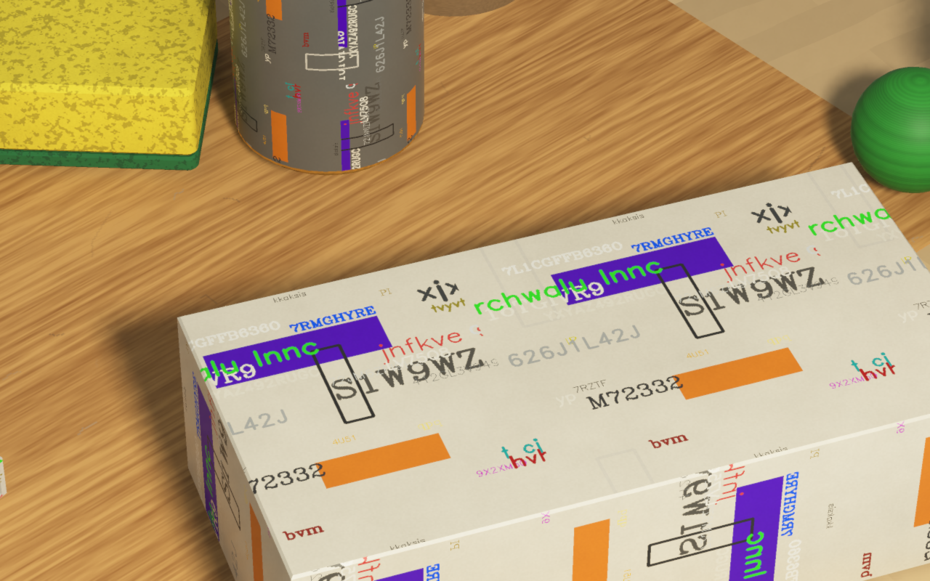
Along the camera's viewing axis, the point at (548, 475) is 909 mm out.
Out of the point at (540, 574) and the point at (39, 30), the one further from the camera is the point at (39, 30).
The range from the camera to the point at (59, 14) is 1119 mm.
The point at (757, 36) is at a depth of 1170 mm.
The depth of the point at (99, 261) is 1075 mm.
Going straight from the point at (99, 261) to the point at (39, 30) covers 91 mm.
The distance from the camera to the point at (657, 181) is 1107 mm.
